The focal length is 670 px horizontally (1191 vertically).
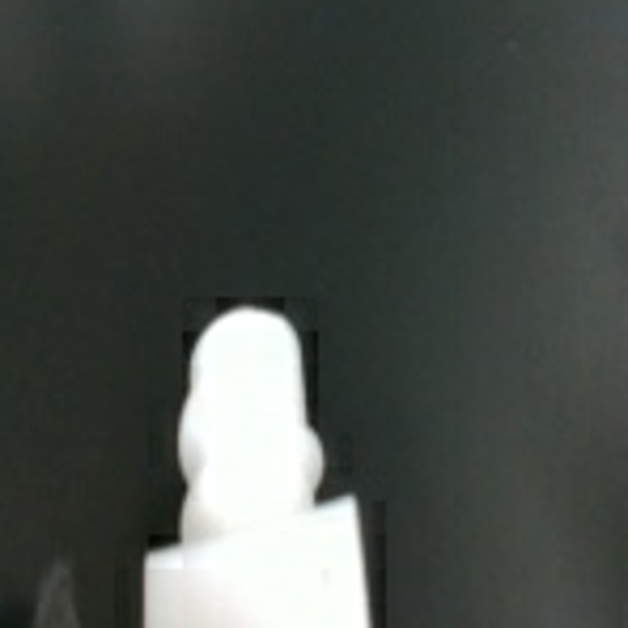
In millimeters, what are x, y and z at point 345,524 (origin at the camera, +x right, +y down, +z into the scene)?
(5, 17, 95)

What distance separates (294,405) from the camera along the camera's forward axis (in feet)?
0.367

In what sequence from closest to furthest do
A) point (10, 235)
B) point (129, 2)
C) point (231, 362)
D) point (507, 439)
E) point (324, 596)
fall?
point (324, 596) < point (231, 362) < point (507, 439) < point (10, 235) < point (129, 2)

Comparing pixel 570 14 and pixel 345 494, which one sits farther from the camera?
pixel 570 14

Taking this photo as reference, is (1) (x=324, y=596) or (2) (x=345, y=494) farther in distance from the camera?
(2) (x=345, y=494)

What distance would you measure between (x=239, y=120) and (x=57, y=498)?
2.55 inches

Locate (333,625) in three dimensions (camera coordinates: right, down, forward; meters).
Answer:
(0.003, 0.023, 0.090)

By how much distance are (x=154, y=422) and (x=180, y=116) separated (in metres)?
0.048

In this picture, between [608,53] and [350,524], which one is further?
[608,53]

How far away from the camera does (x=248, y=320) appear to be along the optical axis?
0.376 ft

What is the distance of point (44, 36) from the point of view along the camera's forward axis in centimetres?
17.5

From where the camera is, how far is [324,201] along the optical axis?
15.5cm

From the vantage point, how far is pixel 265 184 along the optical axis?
0.157 meters

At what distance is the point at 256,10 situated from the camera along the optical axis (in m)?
0.176

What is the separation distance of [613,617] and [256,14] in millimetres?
116

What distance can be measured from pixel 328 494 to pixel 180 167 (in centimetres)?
6.0

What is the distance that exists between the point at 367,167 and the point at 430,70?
0.025 metres

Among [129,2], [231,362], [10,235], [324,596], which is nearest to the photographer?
[324,596]

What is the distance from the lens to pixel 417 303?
0.474 ft

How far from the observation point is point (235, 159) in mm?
159

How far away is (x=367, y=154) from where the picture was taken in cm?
15.9

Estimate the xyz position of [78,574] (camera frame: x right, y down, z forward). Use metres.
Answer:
(-0.044, 0.027, 0.126)

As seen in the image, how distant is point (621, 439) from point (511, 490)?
0.077 ft
